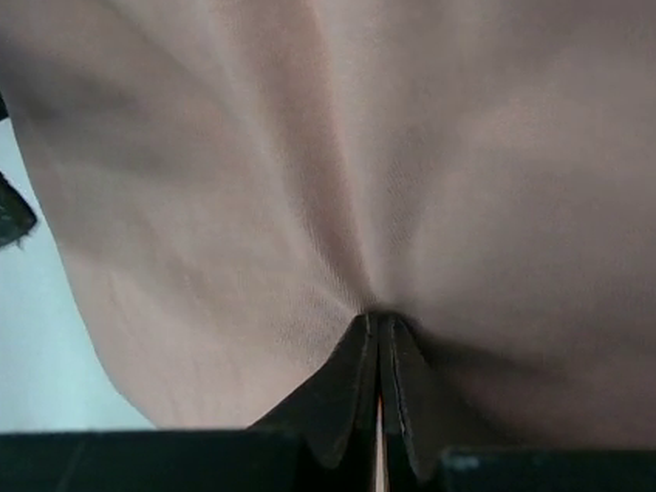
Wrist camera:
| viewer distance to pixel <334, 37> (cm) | 12.3 |
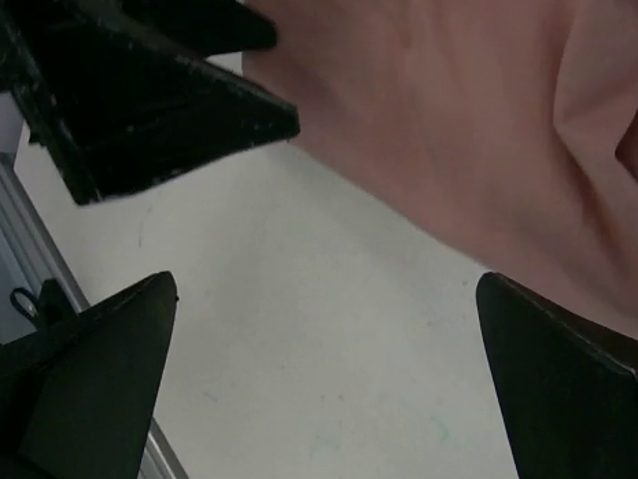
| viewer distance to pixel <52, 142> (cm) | 17.1 |
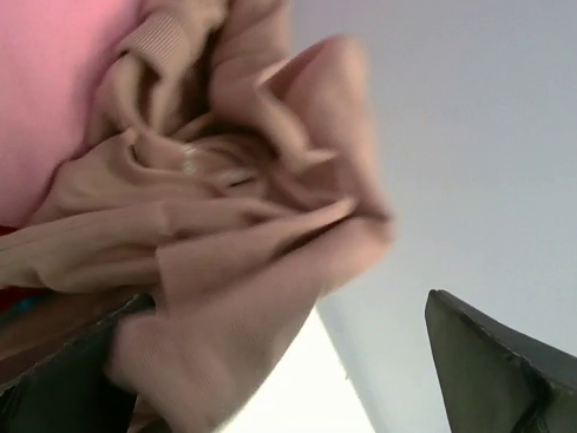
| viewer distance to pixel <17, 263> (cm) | 15.5 |
